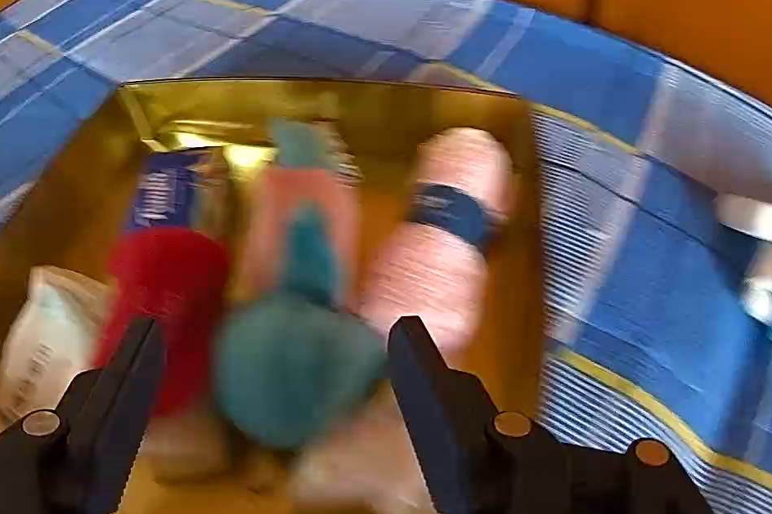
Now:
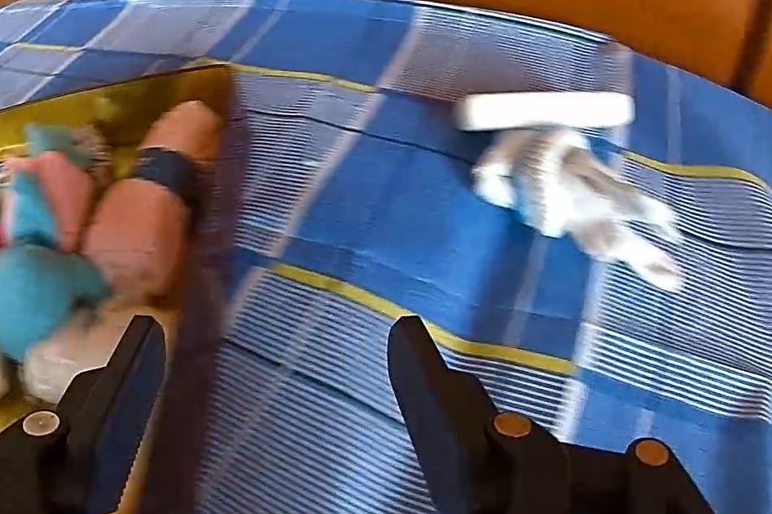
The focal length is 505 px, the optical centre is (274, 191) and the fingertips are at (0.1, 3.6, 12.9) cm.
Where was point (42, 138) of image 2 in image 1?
[292, 142]
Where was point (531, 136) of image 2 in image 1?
out of view
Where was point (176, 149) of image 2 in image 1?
[474, 196]
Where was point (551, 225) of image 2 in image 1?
out of view
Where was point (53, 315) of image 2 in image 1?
[342, 402]
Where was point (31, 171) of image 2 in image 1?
[304, 193]
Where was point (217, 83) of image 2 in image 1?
[502, 116]
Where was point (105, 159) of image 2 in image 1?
[352, 175]
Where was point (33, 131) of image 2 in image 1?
[279, 131]
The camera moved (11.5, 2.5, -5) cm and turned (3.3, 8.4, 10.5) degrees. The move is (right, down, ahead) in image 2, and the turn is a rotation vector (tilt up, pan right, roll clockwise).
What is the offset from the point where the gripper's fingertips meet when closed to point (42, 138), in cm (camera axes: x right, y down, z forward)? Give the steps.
In image 1: (292, 142)
Lens distortion: too large to triangulate
Depth ≈ 27.9 cm
Right of the camera ≈ -13.9 cm
Down from the camera ≈ -3.2 cm
Offset = (right, down, depth) - fingertips = (-13.9, -3.2, 27.9) - (0.1, 3.6, 12.9) = (-14.0, -6.8, 15.0) cm
Is that point where the fingertips would close? no
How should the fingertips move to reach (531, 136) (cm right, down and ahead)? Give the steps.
In image 1: out of view, so can't triangulate
Depth ≈ 23.1 cm
Right of the camera ≈ 13.0 cm
Down from the camera ≈ -2.8 cm
Offset = (right, down, depth) - fingertips = (13.0, -2.8, 23.1) - (0.1, 3.6, 12.9) = (12.9, -6.4, 10.2) cm
Is that point where the fingertips would close? no
